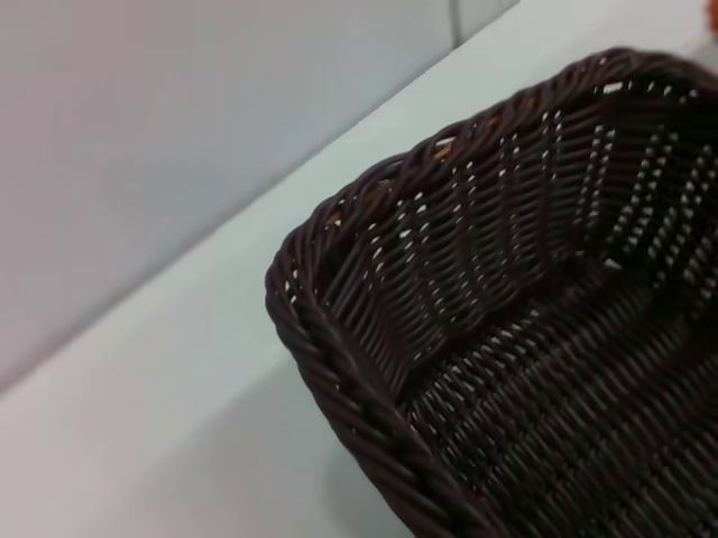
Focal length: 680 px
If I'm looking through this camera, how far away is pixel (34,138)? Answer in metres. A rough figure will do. 0.41
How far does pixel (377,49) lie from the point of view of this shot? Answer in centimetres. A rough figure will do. 54
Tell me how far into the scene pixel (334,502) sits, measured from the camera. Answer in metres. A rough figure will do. 0.40
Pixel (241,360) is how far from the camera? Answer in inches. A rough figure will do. 18
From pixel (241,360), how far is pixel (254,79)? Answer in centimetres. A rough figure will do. 20
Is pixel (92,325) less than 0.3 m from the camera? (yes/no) No
